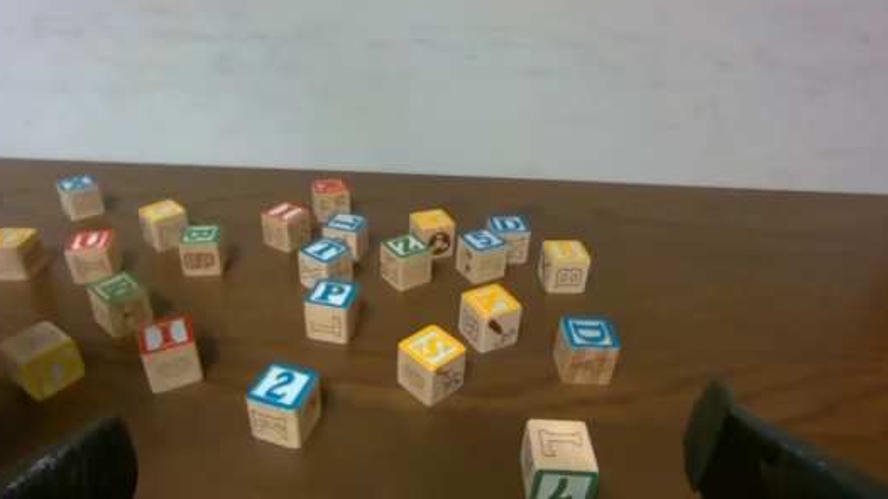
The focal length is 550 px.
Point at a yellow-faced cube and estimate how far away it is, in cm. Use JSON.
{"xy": [489, 313], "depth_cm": 34.5}
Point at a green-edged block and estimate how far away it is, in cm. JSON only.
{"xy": [565, 488], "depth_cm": 25.5}
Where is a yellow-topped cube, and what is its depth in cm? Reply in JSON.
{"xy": [430, 352], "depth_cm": 31.2}
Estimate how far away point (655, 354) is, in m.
0.360
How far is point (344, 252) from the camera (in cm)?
40.1
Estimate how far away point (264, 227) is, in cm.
46.5
